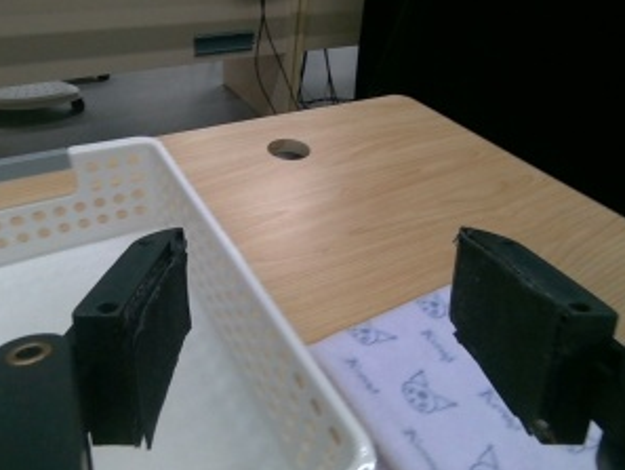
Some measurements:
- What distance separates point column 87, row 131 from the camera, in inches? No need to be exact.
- 64 inches
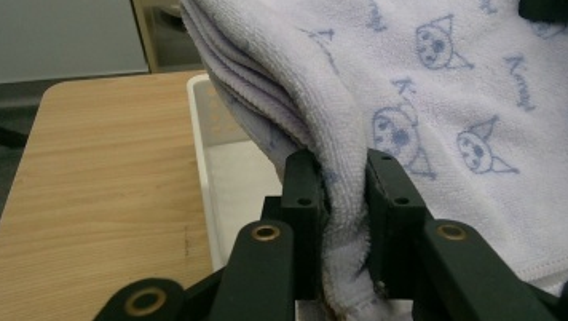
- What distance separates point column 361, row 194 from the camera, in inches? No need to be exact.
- 4 inches
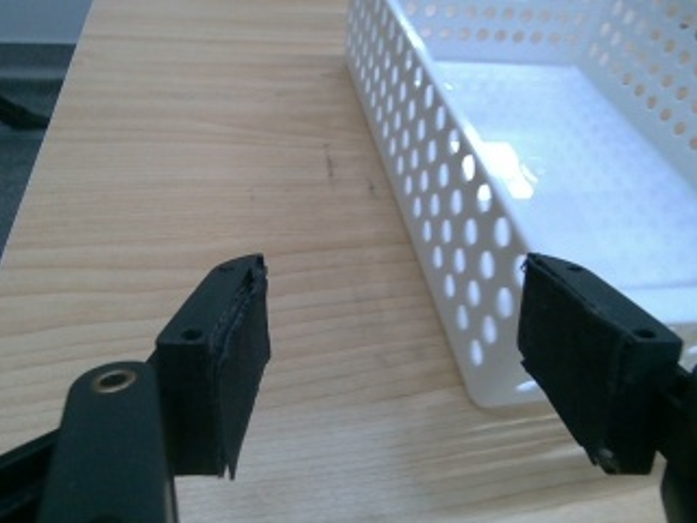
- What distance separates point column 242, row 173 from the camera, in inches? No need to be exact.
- 10 inches
